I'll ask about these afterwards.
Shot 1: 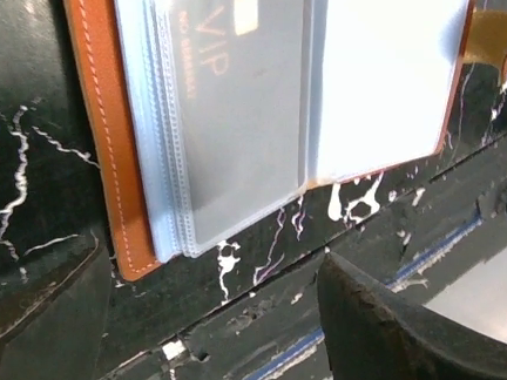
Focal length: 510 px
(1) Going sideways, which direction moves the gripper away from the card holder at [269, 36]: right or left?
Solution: left
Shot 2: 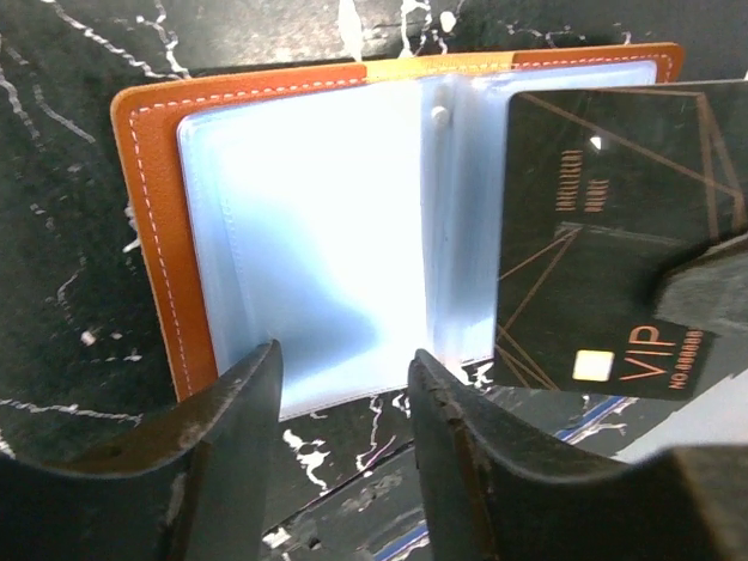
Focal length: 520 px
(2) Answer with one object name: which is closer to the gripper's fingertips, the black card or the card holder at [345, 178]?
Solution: the card holder
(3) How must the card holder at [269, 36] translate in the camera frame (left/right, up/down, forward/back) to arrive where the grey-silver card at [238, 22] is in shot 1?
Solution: 0.010 m to the left; 0.001 m up; 0.010 m back
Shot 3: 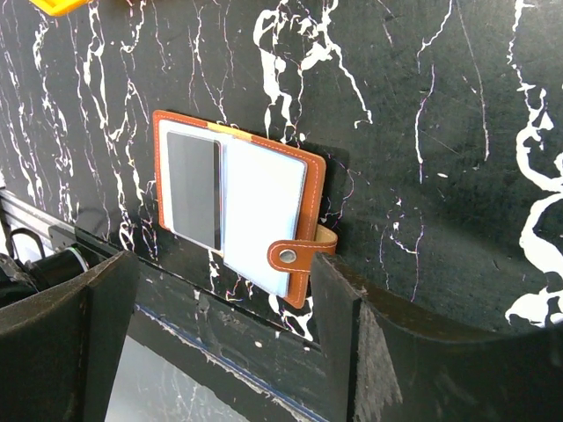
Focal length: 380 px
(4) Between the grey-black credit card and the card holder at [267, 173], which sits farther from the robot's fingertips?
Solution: the grey-black credit card
